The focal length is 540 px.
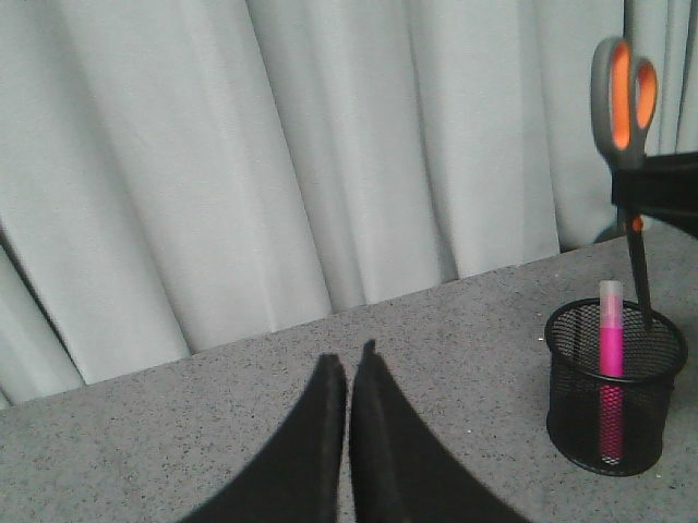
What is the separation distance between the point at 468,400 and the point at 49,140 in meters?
0.412

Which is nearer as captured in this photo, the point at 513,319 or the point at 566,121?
the point at 513,319

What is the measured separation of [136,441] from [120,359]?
0.334 feet

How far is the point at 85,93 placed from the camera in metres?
0.465

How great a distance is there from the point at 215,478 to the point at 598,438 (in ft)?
0.957

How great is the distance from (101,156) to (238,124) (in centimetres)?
12.7

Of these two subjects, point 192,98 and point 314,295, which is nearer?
point 192,98

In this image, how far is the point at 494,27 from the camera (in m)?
0.493

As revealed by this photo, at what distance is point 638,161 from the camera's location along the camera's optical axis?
0.314 m

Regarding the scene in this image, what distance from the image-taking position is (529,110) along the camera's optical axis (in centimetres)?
53.7

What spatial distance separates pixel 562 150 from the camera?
0.626 metres

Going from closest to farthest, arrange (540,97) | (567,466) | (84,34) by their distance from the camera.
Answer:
(567,466), (84,34), (540,97)

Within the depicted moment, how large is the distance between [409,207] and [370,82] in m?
0.140

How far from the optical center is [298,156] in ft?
1.767

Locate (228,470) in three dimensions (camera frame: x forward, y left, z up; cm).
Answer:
(44.0, 9.9, -18.7)

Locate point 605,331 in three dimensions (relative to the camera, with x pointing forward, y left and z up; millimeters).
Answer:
(387, -183, -66)

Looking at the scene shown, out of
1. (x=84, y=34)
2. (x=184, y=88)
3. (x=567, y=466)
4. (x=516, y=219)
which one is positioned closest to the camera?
(x=567, y=466)

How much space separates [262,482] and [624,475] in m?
0.404

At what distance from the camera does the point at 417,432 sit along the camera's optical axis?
81 mm

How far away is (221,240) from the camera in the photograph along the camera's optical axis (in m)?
0.555

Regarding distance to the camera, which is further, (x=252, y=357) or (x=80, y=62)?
(x=252, y=357)

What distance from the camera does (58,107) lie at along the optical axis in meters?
0.441

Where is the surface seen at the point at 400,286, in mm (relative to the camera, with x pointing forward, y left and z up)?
(611, -58, -53)
